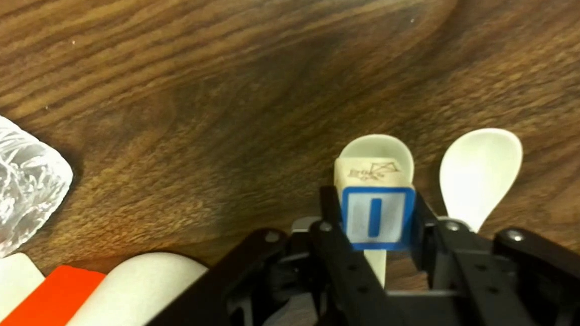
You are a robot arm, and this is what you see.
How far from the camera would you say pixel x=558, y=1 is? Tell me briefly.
Around 15.0 centimetres.

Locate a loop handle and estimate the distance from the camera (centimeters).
I don't see any loop handle in this image.

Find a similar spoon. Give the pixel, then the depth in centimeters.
x=482, y=166, 17.2 centimetres

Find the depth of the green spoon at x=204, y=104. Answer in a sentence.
There isn't a green spoon in this view.

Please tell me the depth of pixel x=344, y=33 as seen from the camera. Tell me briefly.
16.3 centimetres, roughly.

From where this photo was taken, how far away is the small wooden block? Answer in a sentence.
The depth is 15.0 centimetres.

